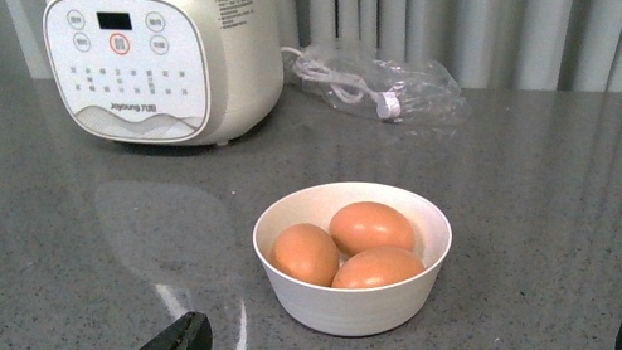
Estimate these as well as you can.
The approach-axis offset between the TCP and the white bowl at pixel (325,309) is 12.9 centimetres.
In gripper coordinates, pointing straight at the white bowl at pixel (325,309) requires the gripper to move down.
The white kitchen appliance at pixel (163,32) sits 40.9 centimetres from the gripper's fingertips.
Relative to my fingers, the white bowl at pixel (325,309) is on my left.
